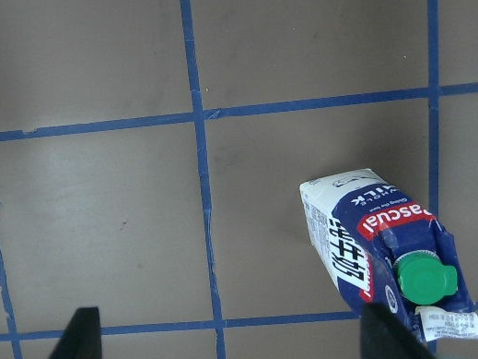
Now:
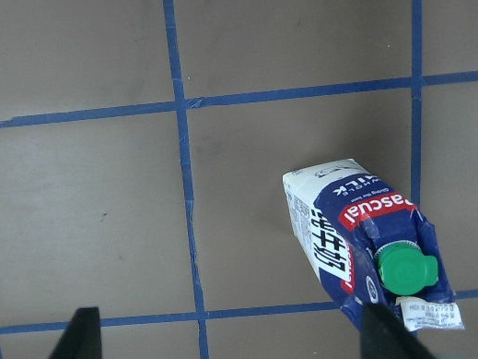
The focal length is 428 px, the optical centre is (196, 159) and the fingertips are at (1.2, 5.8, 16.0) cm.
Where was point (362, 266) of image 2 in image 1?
[381, 275]
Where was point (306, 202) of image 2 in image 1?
[323, 212]
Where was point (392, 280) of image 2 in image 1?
[412, 289]
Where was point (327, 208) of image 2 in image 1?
[345, 217]
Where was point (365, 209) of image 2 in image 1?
[383, 219]
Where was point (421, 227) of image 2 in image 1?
[440, 237]
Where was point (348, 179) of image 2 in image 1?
[366, 189]
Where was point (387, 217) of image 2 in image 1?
[405, 227]
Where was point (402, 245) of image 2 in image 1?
[421, 255]
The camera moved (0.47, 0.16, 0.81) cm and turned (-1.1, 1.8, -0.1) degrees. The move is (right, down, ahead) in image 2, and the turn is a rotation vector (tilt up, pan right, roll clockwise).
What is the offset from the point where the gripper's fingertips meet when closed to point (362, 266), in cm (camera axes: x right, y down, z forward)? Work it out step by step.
In image 1: (381, 275)
Lens distortion: small
With the camera's turn undone = (381, 275) rotated by (1.1, -1.8, 0.1) degrees = (364, 265)
Shift in x = 364 − 362 = 2 px, too small to triangulate
Estimated depth ≈ 28.4 cm
Right of the camera = (x − centre x) × depth / focal length = (362 − 196) × 28.4 / 428 = 11.0 cm
Down from the camera = (y − centre y) × depth / focal length = (266 − 159) × 28.4 / 428 = 7.1 cm
From the fingertips = (right, down, depth) − fingertips = (11.0, 7.1, 28.4) − (1.2, 5.8, 16.0) = (9.8, 1.3, 12.4) cm
Would the fingertips close on that exact spot? no
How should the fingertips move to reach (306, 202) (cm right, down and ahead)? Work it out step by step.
In image 1: (323, 212)
Lens distortion: small
With the camera's turn undone = (323, 212) rotated by (1.1, -1.8, 0.1) degrees = (308, 203)
Shift in x = 308 − 306 = 2 px, too small to triangulate
Estimated depth ≈ 36.5 cm
Right of the camera = (x − centre x) × depth / focal length = (306 − 196) × 36.5 / 428 = 9.4 cm
Down from the camera = (y − centre y) × depth / focal length = (202 − 159) × 36.5 / 428 = 3.7 cm
From the fingertips = (right, down, depth) − fingertips = (9.4, 3.7, 36.5) − (1.2, 5.8, 16.0) = (8.2, -2.1, 20.5) cm
Would the fingertips close on that exact spot? no
